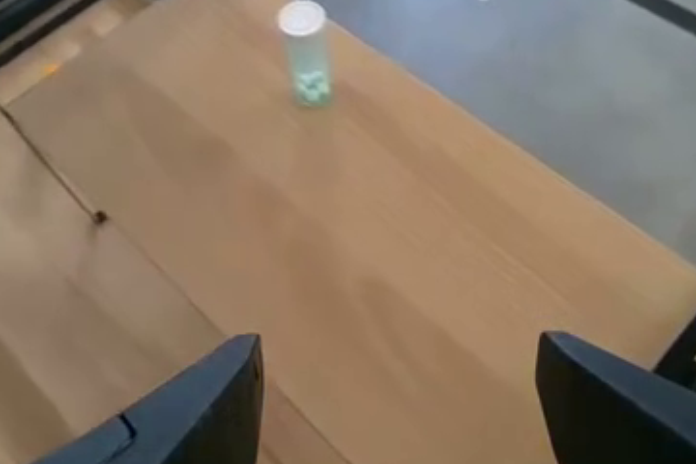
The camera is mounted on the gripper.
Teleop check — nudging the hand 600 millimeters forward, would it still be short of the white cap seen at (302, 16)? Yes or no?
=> No
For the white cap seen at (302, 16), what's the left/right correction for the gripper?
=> 1.5 inches to the left
